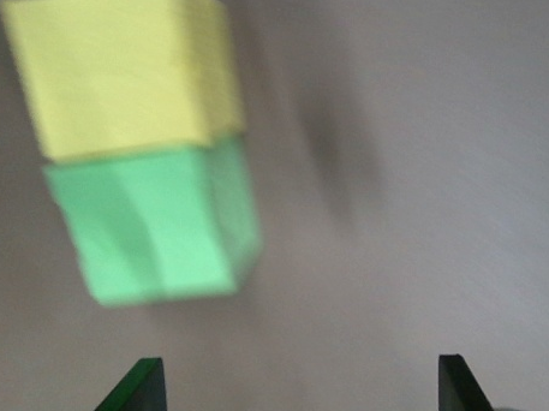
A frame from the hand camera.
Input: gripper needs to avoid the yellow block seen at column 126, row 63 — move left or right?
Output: right
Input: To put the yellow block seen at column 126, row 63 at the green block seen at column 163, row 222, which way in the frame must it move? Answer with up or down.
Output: down
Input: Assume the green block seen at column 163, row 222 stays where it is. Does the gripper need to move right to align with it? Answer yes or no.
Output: No
